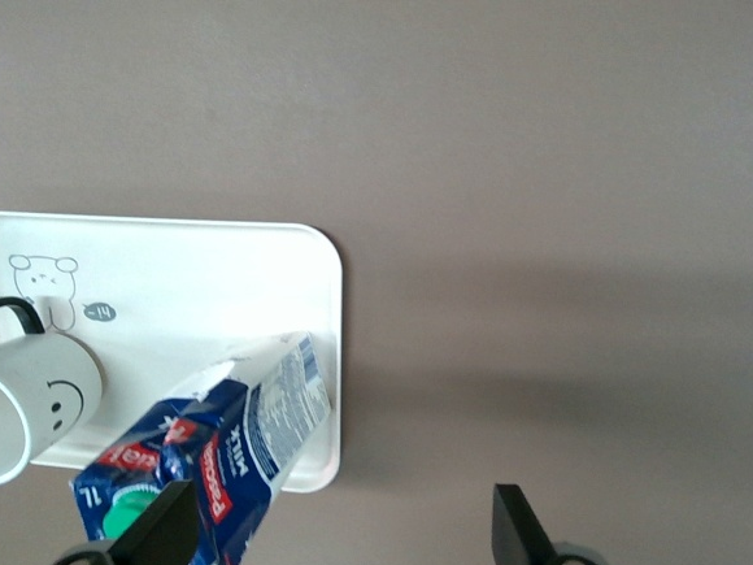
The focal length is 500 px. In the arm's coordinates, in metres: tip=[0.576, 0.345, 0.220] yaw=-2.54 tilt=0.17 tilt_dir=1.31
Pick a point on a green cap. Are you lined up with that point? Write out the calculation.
Green cap: pixel (130, 505)
Going straight down, the gripper lands at: (405, 325)
Error right in the image ~ -0.103 m
Error up in the image ~ -0.032 m
Image right, in the arm's axes = (cos(yaw), sin(yaw)) = (cos(-2.54), sin(-2.54)) = (-0.824, -0.566)
Image up, in the arm's axes = (-sin(yaw), cos(yaw)) = (0.566, -0.824)
Move = error right * image right + error up * image up = -0.103 * (-0.824, -0.566) + (-0.032) * (0.566, -0.824) = (0.067, 0.085) m
Target = tip + move = (0.576, 0.345) + (0.067, 0.085) = (0.643, 0.430) m
Length of the move = sqrt(0.067**2 + 0.085**2) = 0.108 m
Lined up (within 0.02 m)? 0.108 >= 0.02, so no
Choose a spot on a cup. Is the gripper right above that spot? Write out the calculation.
Cup: pixel (33, 386)
Going straight down, the gripper lands at: (405, 325)
Error right in the image ~ -0.259 m
Error up in the image ~ -0.032 m
Image right, in the arm's axes = (cos(yaw), sin(yaw)) = (cos(-2.54), sin(-2.54)) = (-0.824, -0.566)
Image up, in the arm's axes = (-sin(yaw), cos(yaw)) = (0.566, -0.824)
Move = error right * image right + error up * image up = -0.259 * (-0.824, -0.566) + (-0.032) * (0.566, -0.824) = (0.195, 0.173) m
Target = tip + move = (0.576, 0.345) + (0.195, 0.173) = (0.771, 0.518) m
Length of the move = sqrt(0.195**2 + 0.173**2) = 0.261 m
Lined up (within 0.02 m)? 0.261 >= 0.02, so no
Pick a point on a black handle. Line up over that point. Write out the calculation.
Black handle: pixel (33, 325)
Going straight down, the gripper lands at: (405, 325)
Error right in the image ~ -0.296 m
Error up in the image ~ 0.000 m
Image right, in the arm's axes = (cos(yaw), sin(yaw)) = (cos(-2.54), sin(-2.54)) = (-0.824, -0.566)
Image up, in the arm's axes = (-sin(yaw), cos(yaw)) = (0.566, -0.824)
Move = error right * image right + error up * image up = -0.296 * (-0.824, -0.566) + 0.000 * (0.566, -0.824) = (0.244, 0.168) m
Target = tip + move = (0.576, 0.345) + (0.244, 0.168) = (0.820, 0.513) m
Length of the move = sqrt(0.244**2 + 0.168**2) = 0.296 m
Lined up before the move (within 0.02 m)? 0.296 >= 0.02, so no
